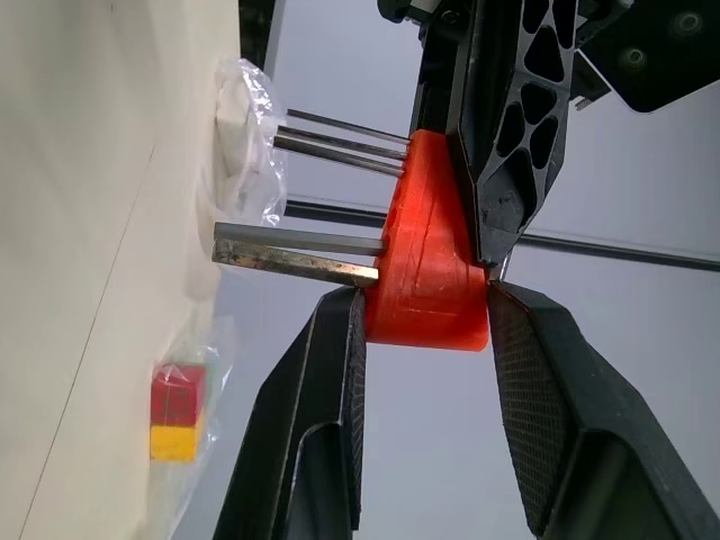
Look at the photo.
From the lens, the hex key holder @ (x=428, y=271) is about 0.095m away.
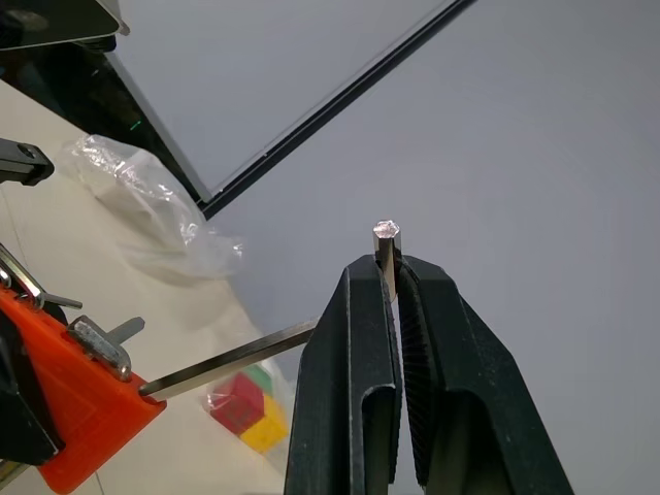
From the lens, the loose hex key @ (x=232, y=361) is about 0.111m away.
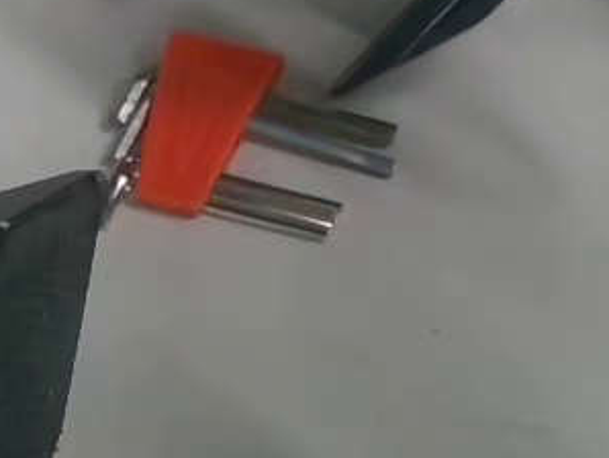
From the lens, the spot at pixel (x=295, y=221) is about 0.176m away.
